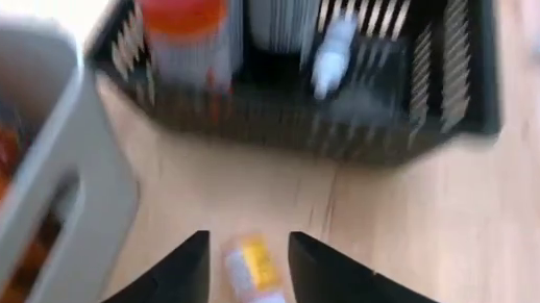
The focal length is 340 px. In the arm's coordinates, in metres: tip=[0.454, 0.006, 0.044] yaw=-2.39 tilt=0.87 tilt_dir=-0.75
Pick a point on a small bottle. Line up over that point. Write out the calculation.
Small bottle: at (251, 270)
Where the gripper would land: (252, 283)
Error right in the image ≈ 0.000 m
Error up in the image ≈ 0.006 m
Image right, in the arm's axes = (cos(yaw), sin(yaw)) = (cos(-2.39), sin(-2.39)) = (-0.731, -0.683)
Image up, in the arm's axes = (-sin(yaw), cos(yaw)) = (0.683, -0.731)
Move = error right × image right + error up × image up = 0.000 × (-0.731, -0.683) + 0.006 × (0.683, -0.731) = (0.004, -0.004) m
Goal = tip + move = (0.454, 0.006) + (0.004, -0.004) = (0.458, 0.002) m
Length of the move = √(0.004² + (-0.004)²) = 0.006 m
Lined up before the move (within 0.02 m)? 0.006 < 0.02, so yes
